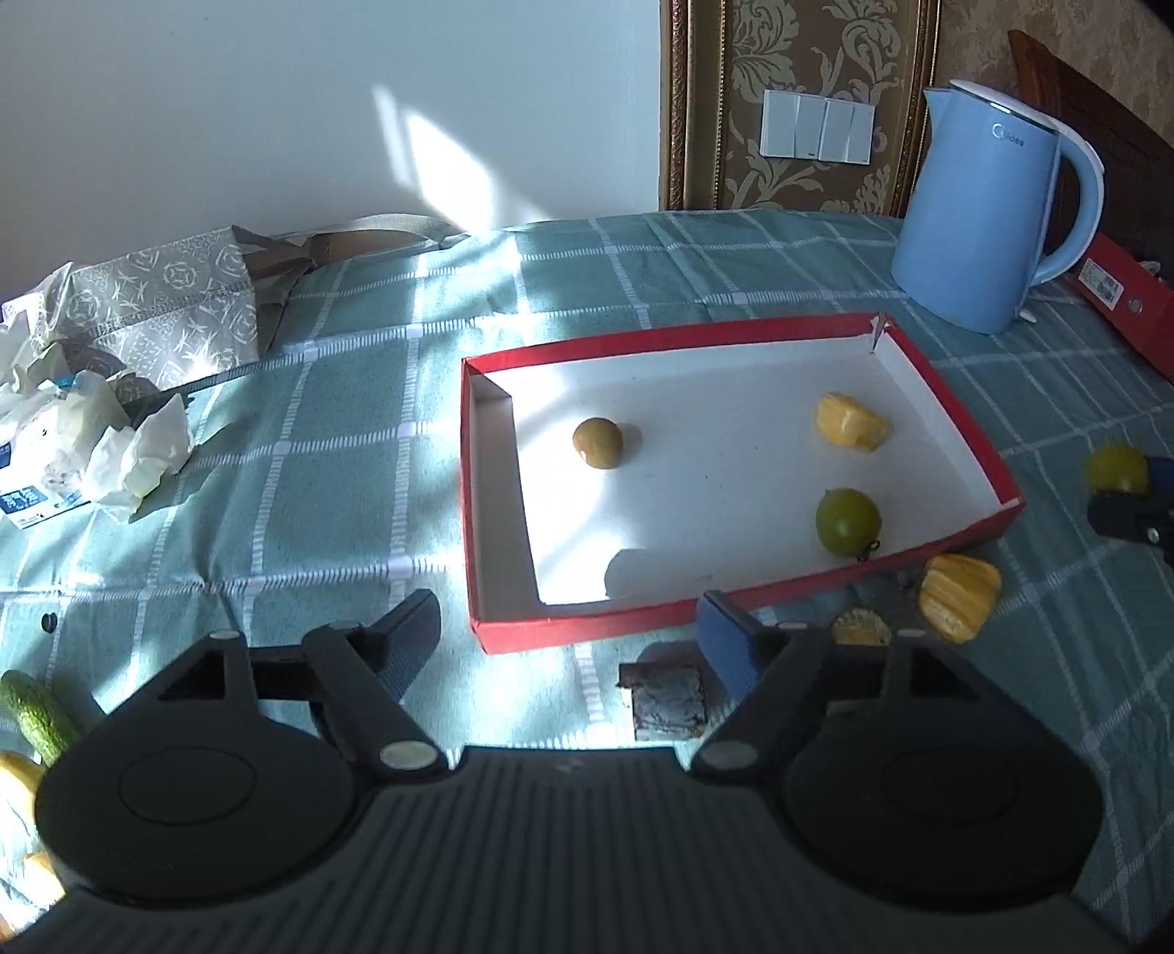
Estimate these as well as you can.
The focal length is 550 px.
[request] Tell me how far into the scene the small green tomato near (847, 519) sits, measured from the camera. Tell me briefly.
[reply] Looks like 24.6 cm.
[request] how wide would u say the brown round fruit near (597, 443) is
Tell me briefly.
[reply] Something like 2.8 cm.
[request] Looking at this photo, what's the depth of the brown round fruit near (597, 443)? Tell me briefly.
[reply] Looks like 29.8 cm.
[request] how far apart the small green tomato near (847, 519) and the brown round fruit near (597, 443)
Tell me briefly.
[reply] Somewhere around 13.8 cm.
